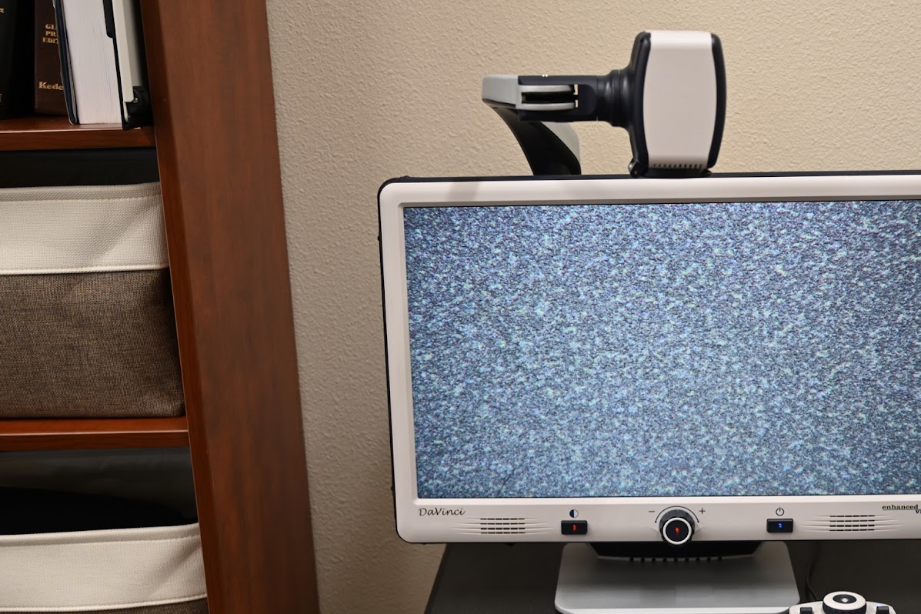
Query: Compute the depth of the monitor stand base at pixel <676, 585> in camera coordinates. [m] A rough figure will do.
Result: 1.4 meters
